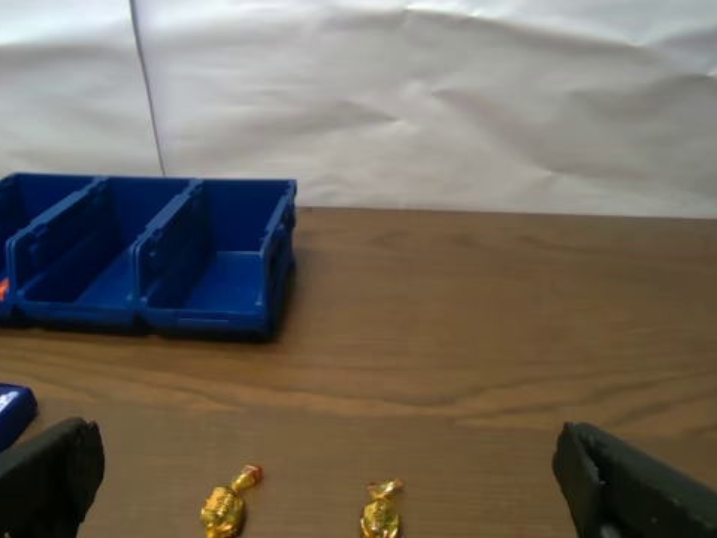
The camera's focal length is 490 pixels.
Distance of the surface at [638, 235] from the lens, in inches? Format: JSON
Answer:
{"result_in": 21.6}
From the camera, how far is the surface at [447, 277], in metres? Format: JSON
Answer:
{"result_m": 0.469}
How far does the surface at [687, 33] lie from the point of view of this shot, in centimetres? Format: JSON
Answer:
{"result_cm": 48.6}
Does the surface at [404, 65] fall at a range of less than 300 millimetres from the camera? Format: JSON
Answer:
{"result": false}
